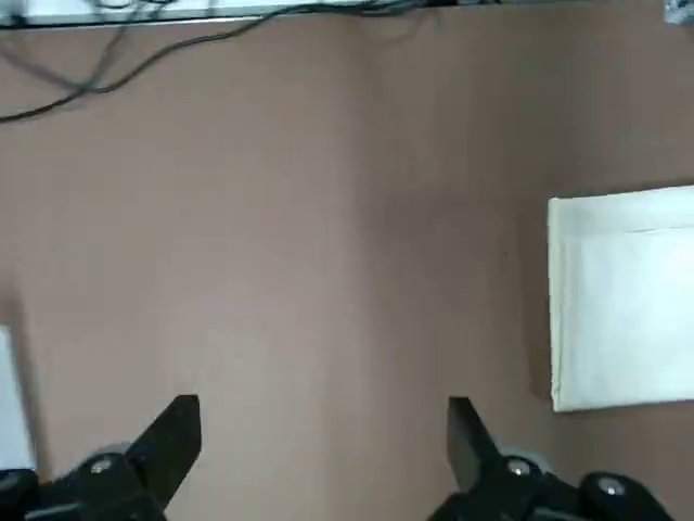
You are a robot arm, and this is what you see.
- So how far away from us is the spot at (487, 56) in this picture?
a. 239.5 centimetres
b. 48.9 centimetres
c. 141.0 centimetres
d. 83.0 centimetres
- b.
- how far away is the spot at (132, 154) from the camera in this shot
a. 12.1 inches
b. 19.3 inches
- b.
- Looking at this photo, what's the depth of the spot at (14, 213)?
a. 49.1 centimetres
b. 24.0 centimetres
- a.
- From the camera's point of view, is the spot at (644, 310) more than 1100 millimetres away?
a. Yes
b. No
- b.
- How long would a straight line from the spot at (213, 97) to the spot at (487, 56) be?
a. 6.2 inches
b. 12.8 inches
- b.
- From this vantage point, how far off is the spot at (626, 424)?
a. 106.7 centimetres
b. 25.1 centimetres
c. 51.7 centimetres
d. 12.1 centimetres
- c.
